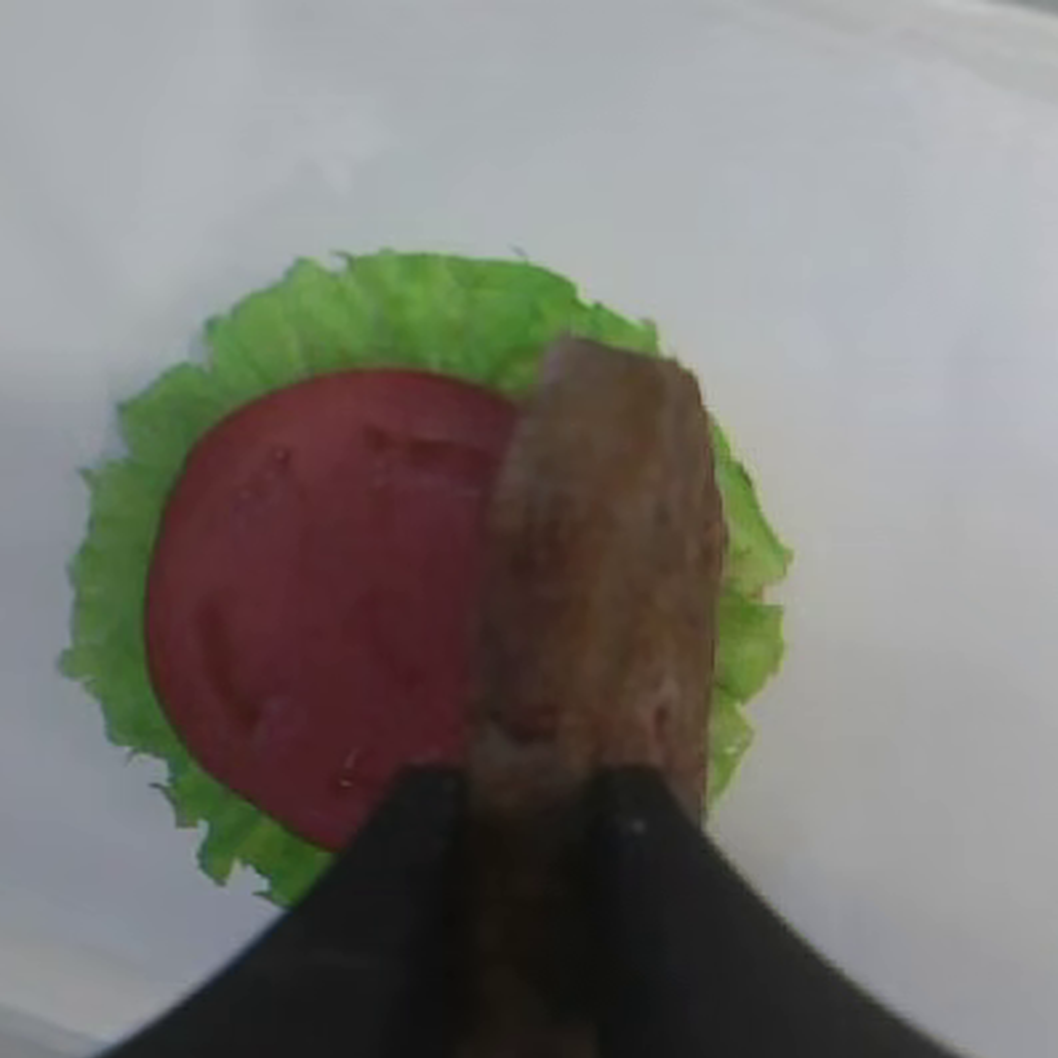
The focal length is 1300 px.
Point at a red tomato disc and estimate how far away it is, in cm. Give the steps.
Position in the image: (318, 552)
Edge pixels: (282, 822), (350, 374)
Span in pixels = sqrt((350 - 282)^2 + (822 - 374)^2) = 453 px
Actual span ≈ 7.8 cm
Depth = focal length * actual span / span in pixels = 1300 * 7.8 / 453 = 22.4 cm
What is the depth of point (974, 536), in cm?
22.0
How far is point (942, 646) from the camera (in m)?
0.224
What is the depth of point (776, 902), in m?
0.236
